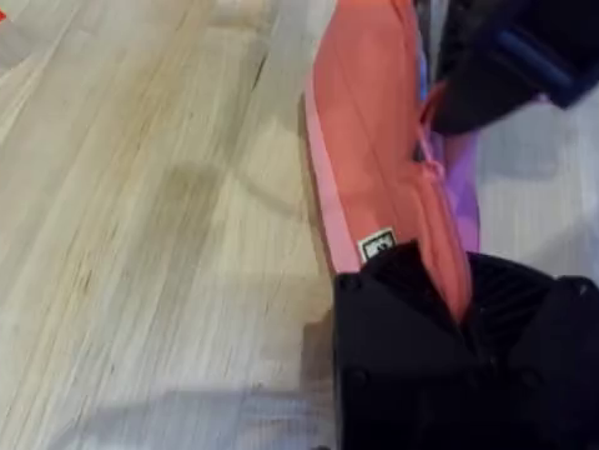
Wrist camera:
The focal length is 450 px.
[request] Looking at this photo, is the spot at pixel (482, 191) or the fabric seen at (376, 149) farther from where the picture was taken?
[reply] The spot at pixel (482, 191)
[request] how far behind the spot at pixel (41, 374), depth-wise, is the spot at pixel (90, 123)?
[reply] About 2.5 inches
[request] Please report the distance between the lens and the spot at pixel (431, 223).
[reply] About 6.6 inches
[request] Can you see whether the spot at pixel (87, 260) or the spot at pixel (549, 25) is farther from the camera?
[reply] The spot at pixel (87, 260)
[request] Tell me how far into the scene the spot at pixel (162, 285) sits, measured from the camera.
[reply] About 10.1 inches
[request] Please give distance of the fabric seen at (376, 149) from the spot at pixel (90, 123).
[reply] About 7.7 inches
[request] how far is it the spot at pixel (549, 25) to the spot at pixel (482, 191)
[reply] About 7.8 inches
